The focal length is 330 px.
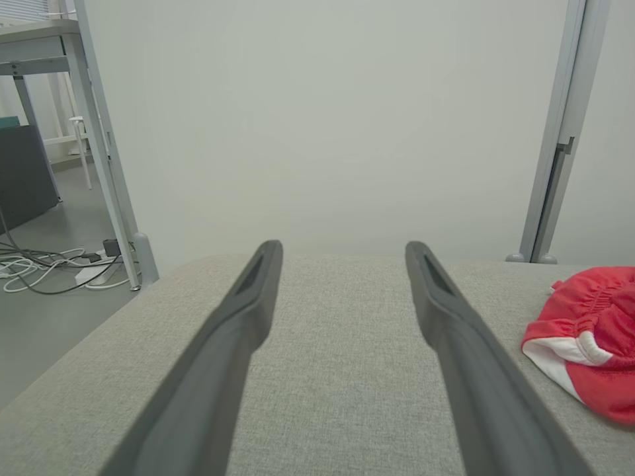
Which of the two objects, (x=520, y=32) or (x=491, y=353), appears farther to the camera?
(x=520, y=32)

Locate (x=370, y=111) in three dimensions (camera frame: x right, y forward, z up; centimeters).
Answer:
(10.8, 65.3, 26.2)

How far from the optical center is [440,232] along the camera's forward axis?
72.1 cm

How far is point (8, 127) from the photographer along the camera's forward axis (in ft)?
5.337

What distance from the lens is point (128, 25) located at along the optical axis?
704 mm

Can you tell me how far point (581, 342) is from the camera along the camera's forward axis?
21.8 centimetres

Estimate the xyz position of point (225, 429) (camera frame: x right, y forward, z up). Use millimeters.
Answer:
(-18, 66, -38)

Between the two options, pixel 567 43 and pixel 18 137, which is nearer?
pixel 567 43

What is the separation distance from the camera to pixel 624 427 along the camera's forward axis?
0.196 metres

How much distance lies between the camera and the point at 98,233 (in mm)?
1629

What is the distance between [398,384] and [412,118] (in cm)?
54.2

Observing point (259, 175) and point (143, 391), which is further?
point (259, 175)

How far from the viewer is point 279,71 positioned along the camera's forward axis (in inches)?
26.28

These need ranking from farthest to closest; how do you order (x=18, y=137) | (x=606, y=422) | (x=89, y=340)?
(x=18, y=137)
(x=89, y=340)
(x=606, y=422)

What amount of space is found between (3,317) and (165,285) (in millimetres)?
1056

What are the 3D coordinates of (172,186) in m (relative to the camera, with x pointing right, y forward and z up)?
(-0.364, 0.852, 0.130)

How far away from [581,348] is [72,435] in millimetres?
385

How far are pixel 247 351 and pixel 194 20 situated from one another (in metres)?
0.793

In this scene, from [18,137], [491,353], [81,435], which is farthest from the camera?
[18,137]

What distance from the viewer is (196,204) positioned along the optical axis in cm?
85.6

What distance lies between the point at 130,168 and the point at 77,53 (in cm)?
34.8

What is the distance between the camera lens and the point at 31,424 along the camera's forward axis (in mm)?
265

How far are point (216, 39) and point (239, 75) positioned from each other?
8.1cm
